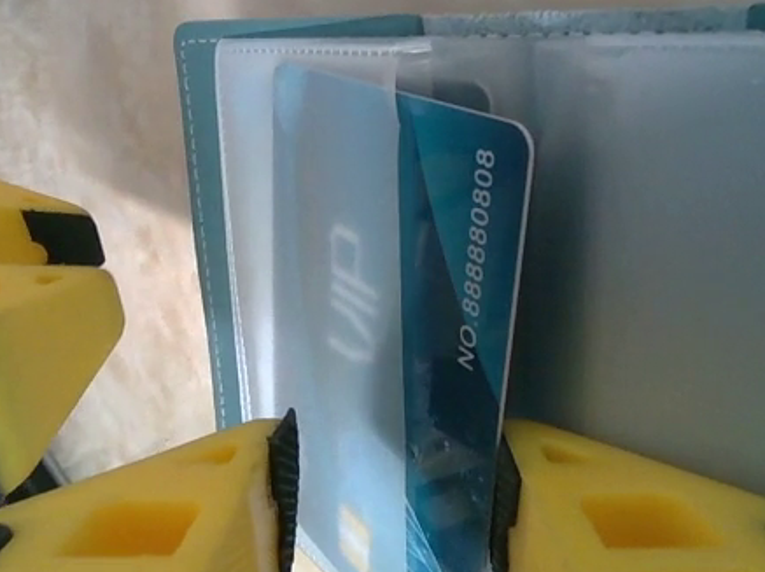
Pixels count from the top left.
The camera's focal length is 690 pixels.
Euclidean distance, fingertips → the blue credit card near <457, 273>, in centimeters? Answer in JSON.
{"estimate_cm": 2.7}
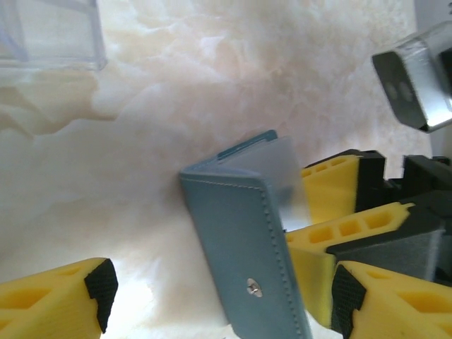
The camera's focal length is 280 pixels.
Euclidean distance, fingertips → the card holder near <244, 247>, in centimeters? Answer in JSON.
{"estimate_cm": 3.1}
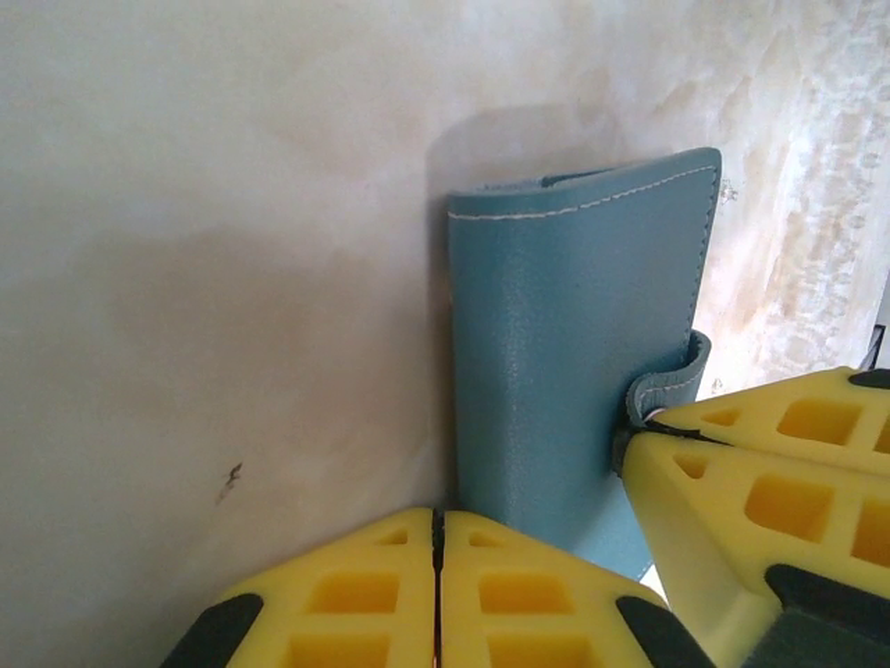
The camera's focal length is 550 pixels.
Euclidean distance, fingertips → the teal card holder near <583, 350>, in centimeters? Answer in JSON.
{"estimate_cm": 4.0}
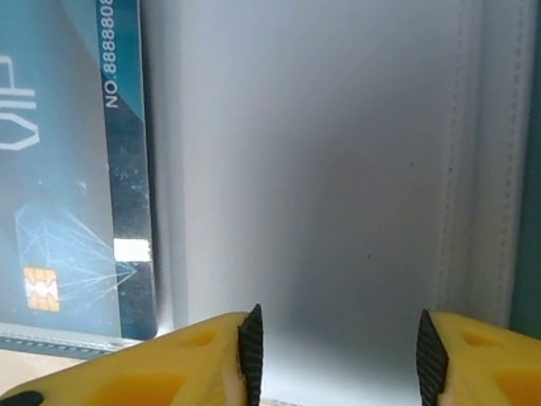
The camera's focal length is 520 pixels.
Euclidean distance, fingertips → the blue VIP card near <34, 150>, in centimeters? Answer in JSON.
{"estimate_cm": 7.5}
